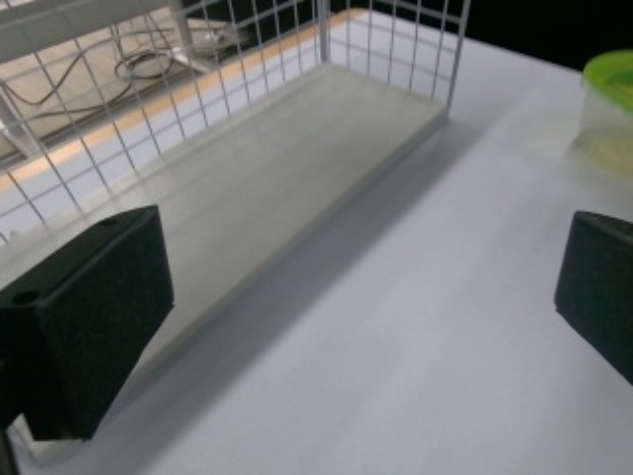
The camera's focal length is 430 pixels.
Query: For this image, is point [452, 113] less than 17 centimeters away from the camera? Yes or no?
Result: No
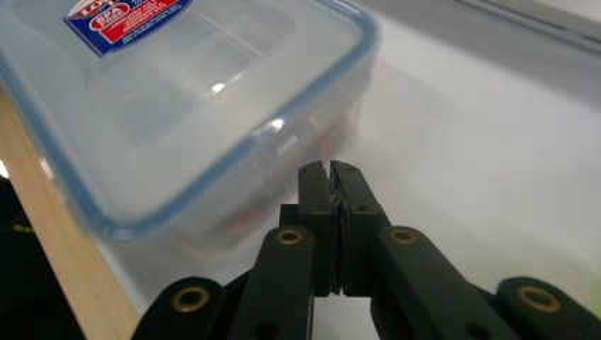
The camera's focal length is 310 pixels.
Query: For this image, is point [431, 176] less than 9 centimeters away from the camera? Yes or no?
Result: No
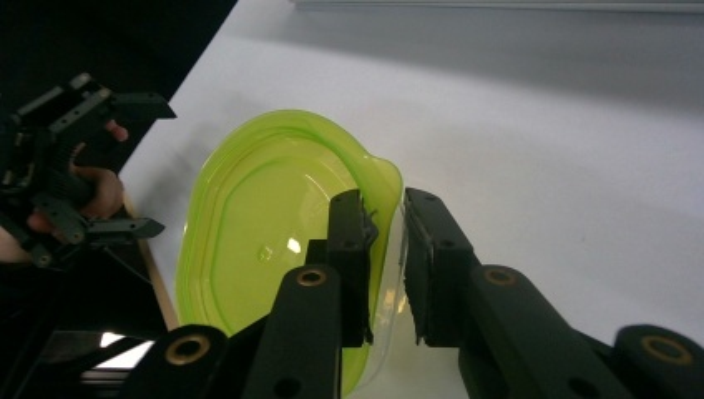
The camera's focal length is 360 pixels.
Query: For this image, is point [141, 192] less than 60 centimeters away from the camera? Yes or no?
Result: Yes
